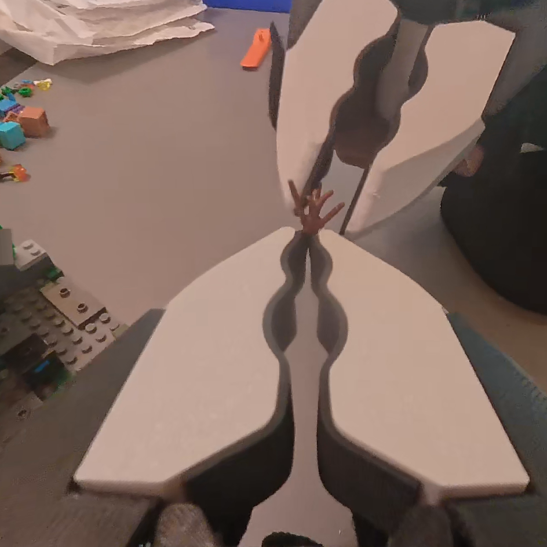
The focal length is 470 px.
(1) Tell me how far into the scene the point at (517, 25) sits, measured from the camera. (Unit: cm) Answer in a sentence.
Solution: In camera coordinates, the point at (517, 25) has a depth of 15.3 centimeters.
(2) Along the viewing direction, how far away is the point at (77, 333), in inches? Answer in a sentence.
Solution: The point at (77, 333) lies at roughly 9.6 inches from the camera.
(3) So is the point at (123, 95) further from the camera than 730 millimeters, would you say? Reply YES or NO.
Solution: NO
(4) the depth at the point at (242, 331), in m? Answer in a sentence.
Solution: The distance from the camera to the point at (242, 331) is 0.090 meters.
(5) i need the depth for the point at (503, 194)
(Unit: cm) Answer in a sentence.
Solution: The point at (503, 194) appears at a camera distance of 27.0 centimeters.
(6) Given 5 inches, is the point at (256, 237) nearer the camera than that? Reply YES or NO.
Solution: NO
